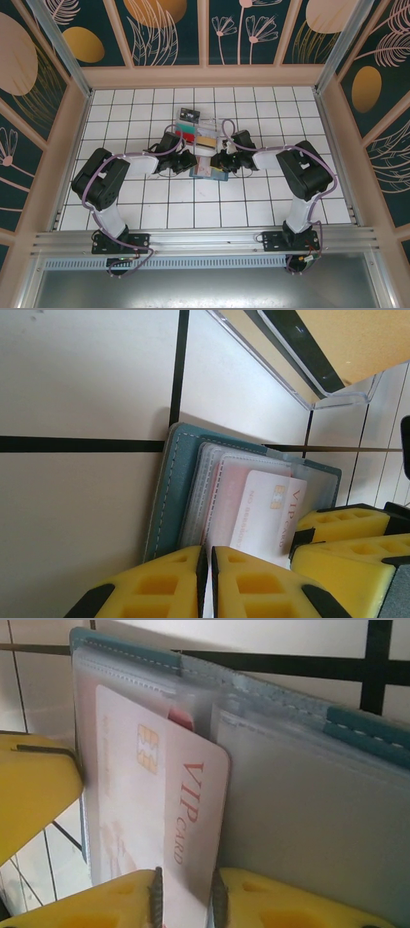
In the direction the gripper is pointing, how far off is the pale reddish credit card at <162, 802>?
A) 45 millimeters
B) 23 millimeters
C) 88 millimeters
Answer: B) 23 millimeters
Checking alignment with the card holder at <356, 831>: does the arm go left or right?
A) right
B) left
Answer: A) right
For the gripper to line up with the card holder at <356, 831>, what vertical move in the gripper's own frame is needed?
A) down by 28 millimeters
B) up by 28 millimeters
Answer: B) up by 28 millimeters
